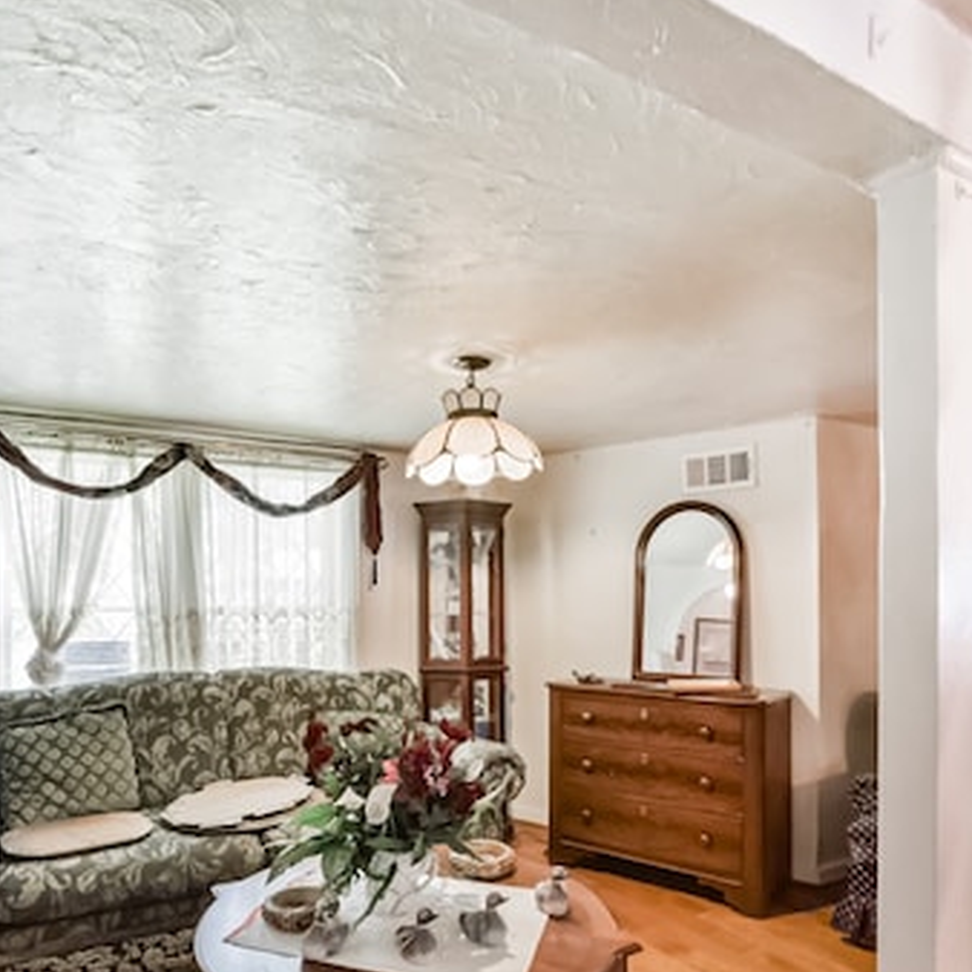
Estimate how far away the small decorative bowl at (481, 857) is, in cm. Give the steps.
Endpoints: (446, 859), (516, 859)
True size ≈ 21.8 cm
Size in the image = 516 - 446 = 70 px
Focal length ≈ 730 px
Depth = focal length × true size / size in the image = 730 × 21.8 / 70 = 227.3 cm
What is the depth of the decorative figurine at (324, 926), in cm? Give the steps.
Endpoints: (336, 894), (315, 958)
True size ≈ 16.3 cm
Size in the image = √((336 - 315)² + (958 - 894)²) = 67 px
Depth = focal length × true size / size in the image = 730 × 16.3 / 67 = 177.6 cm
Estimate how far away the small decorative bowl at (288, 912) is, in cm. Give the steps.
Endpoints: (260, 909), (318, 908)
True size ≈ 15.4 cm
Size in the image = √((318 - 260)² + (909 - 908)²) = 58 px
Depth = focal length × true size / size in the image = 730 × 15.4 / 58 = 193.8 cm
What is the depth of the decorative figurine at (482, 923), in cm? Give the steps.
Endpoints: (492, 892), (492, 948)
True size ≈ 14.0 cm
Size in the image = 948 - 892 = 56 px
Depth = focal length × true size / size in the image = 730 × 14.0 / 56 = 182.5 cm
